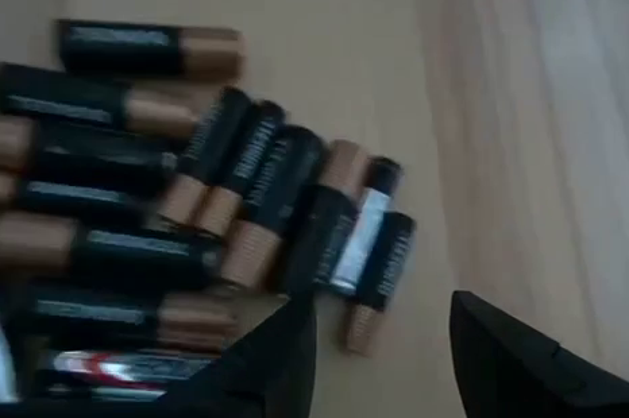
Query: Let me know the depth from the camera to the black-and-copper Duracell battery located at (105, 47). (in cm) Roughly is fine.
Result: 12 centimetres
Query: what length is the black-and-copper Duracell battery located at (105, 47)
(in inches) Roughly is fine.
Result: 2 inches
